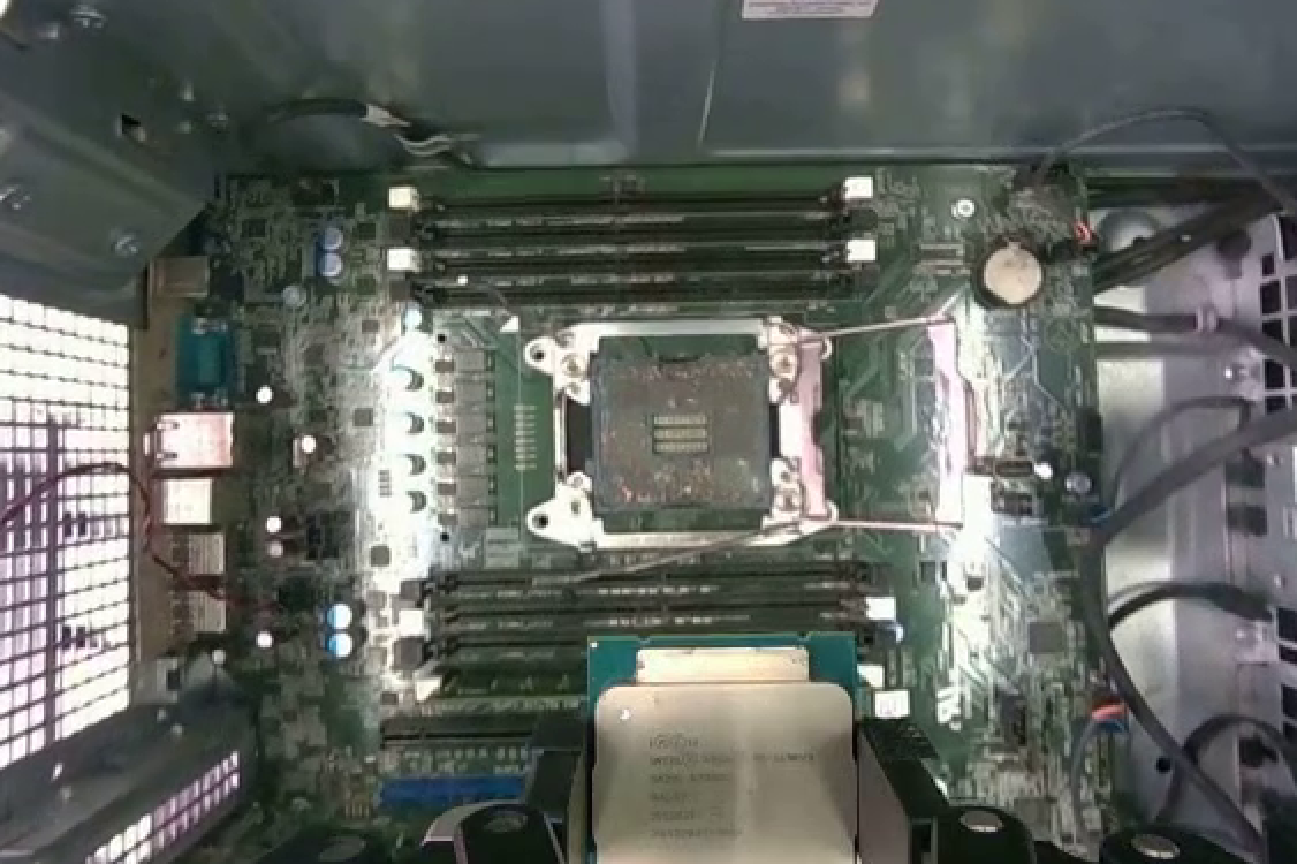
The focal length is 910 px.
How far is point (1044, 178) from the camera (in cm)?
31.4
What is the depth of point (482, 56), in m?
0.22
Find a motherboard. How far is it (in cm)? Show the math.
Pixel: (531, 415)
Edge pixels: (162, 505), (1097, 505)
Size in pixels = 1097 - 162 = 935 px
Real size ≈ 30.2 cm
Distance from the camera = focal length × real size / size in pixels = 910 × 30.2 / 935 = 29.4 cm
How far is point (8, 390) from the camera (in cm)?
21.6
